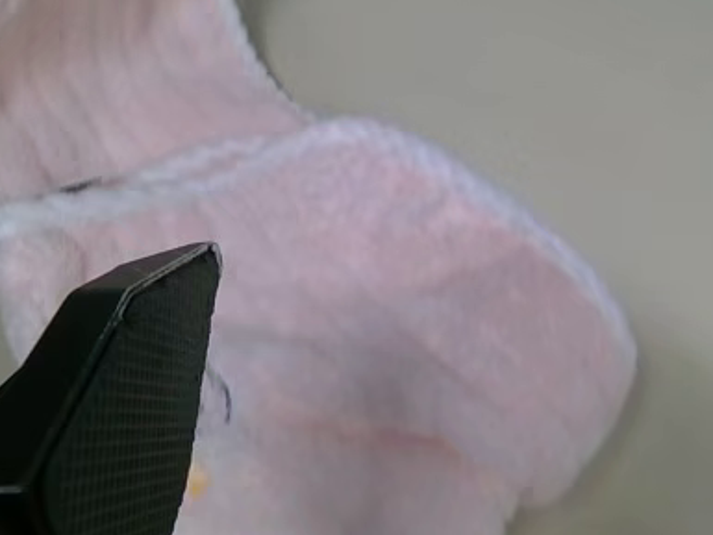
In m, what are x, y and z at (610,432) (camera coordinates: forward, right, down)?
(0.190, 0.066, 0.043)

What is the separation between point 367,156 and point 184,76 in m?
0.096

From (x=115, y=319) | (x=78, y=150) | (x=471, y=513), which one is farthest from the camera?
(x=78, y=150)

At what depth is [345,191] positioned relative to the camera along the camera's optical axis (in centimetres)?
22.4

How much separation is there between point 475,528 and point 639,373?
6.2 centimetres

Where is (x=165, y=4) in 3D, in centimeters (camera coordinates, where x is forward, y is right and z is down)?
(28.2, -7.4, -10.2)

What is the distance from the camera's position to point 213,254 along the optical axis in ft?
0.345

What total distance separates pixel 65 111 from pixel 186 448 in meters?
0.210

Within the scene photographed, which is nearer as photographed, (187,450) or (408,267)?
(187,450)

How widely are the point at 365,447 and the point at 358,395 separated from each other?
14mm

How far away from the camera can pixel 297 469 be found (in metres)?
0.188

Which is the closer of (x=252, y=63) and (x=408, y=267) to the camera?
(x=408, y=267)

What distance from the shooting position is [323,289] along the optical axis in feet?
0.701

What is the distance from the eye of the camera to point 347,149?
22.8cm

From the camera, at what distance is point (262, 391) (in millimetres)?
199

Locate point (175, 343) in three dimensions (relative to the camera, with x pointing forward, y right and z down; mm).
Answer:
(87, -21, 9)

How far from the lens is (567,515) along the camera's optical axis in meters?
0.180

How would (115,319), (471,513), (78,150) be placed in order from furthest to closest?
(78,150) → (471,513) → (115,319)

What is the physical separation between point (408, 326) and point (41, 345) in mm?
144

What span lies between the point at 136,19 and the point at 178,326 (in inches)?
8.85

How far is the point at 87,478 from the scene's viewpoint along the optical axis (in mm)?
65

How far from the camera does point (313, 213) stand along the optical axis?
0.223 meters

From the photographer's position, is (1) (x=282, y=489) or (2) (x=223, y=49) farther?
(2) (x=223, y=49)
